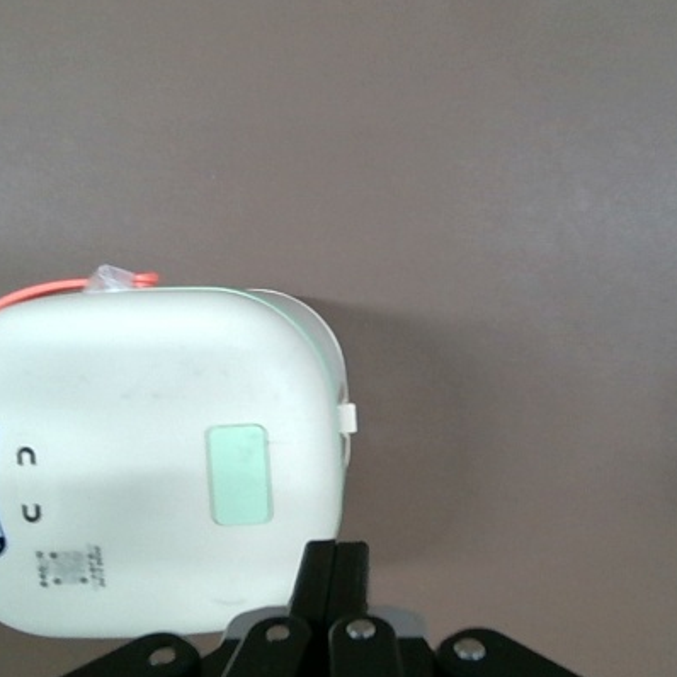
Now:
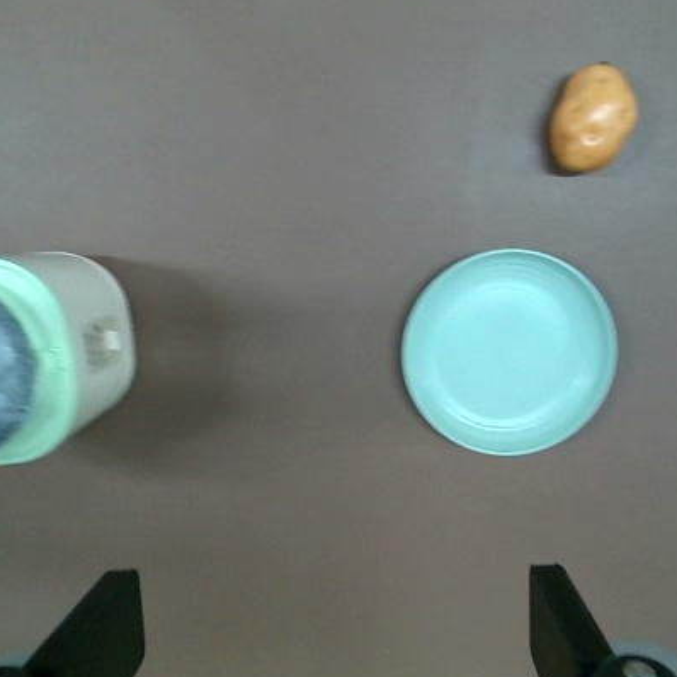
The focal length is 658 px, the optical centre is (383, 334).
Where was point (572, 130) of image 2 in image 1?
out of view
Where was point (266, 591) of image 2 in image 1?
out of view
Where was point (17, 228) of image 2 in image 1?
[185, 259]
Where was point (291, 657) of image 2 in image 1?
out of view
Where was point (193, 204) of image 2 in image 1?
[437, 229]
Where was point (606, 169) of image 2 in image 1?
out of view
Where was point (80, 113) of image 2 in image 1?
[287, 101]
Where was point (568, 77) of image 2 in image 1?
out of view
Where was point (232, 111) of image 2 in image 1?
[498, 102]
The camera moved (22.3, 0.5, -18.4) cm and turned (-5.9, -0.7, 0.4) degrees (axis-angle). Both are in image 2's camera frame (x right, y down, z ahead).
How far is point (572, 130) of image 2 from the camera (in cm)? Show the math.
Same point in image 1: out of view, so can't triangulate
Estimated depth ≈ 55.8 cm
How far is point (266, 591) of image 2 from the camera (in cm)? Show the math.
Same point in image 1: out of view, so can't triangulate
Estimated depth ≈ 69.0 cm
